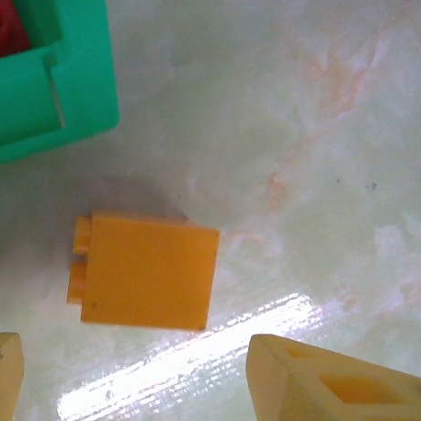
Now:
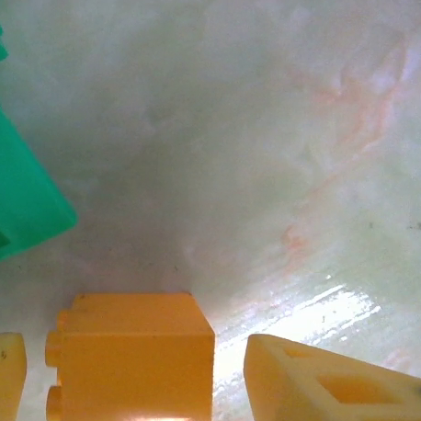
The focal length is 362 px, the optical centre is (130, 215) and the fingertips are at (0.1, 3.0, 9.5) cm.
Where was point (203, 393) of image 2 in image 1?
[205, 282]
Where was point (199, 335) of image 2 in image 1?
[208, 231]
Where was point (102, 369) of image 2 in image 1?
[124, 252]
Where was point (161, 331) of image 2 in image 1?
[177, 225]
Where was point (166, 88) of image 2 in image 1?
[188, 40]
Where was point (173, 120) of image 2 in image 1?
[191, 69]
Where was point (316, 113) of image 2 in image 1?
[306, 81]
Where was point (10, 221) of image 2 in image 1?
[76, 101]
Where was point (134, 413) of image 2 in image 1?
[148, 294]
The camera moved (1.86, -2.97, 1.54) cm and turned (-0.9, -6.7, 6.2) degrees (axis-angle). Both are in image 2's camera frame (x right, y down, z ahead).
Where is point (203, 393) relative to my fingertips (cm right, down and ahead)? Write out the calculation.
Match in image 1: (205, 282)
Lens distortion: small
Corrected for the turn = (205, 282) rotated by (0.9, 6.7, -6.2) degrees = (257, 267)
Parallax in y = 267 - 393 = -126 px
Pixels from centre = 267 - 215 = 52 px
Depth = (focal length × move down - pixels from centre × move ahead) / parallax = (362 × (-2.97) - 52 × 1.54) / (-126) = (-1075.14 - 80.08) / (-126) = -1155.22 / (-126) = 9.2 cm
Right of the camera = (x - centre x) × depth / focal length = (203 - 130) × 9.2 / 362 = 1.9 cm
Down from the camera = (y - centre y) × depth / focal length = (393 - 215) × 9.2 / 362 = 4.5 cm
Offset = (right, down, depth) - fingertips = (1.9, 4.5, 9.2) - (0.1, 3.0, 9.5) = (1.8, 1.5, -0.3) cm
Between the fingers? maybe
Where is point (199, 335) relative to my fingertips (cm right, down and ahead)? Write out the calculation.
Match in image 1: (208, 231)
Lens distortion: small
Corrected for the turn = (208, 231) rotated by (0.9, 6.7, -6.2) degrees = (255, 215)
Parallax in y = 215 - 335 = -120 px
Pixels from centre = 215 - 215 = 0 px
Depth = (focal length × move down - pixels from centre × move ahead) / parallax = (362 × (-2.97) - 0 × 1.54) / (-120) = (-1075.14 - 0) / (-120) = -1075.14 / (-120) = 9.0 cm
Right of the camera = (x - centre x) × depth / focal length = (199 - 130) × 9.0 / 362 = 1.7 cm
Down from the camera = (y - centre y) × depth / focal length = (335 - 215) × 9.0 / 362 = 3.0 cm
Offset = (right, down, depth) - fingertips = (1.7, 3.0, 9.0) - (0.1, 3.0, 9.5) = (1.6, 0.0, -0.5) cm
Between the fingers? yes
